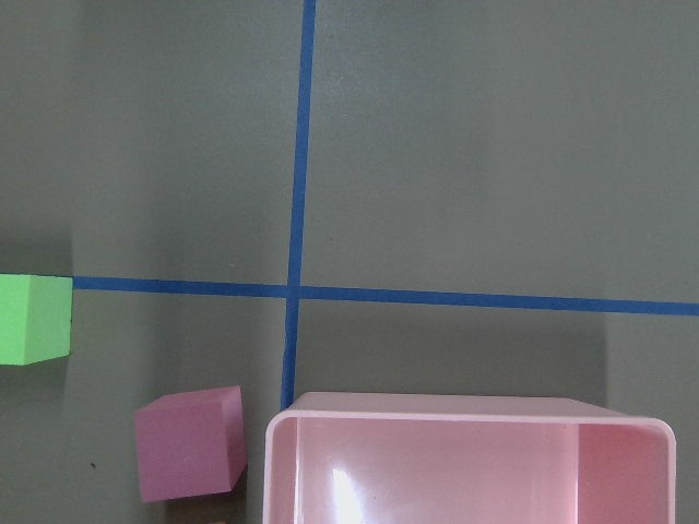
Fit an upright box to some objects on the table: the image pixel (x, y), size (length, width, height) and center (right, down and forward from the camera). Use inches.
- pink cube: [192, 443]; [2.5, 2.5, 2.5]; [-4.4, 5.0, 14.6] in

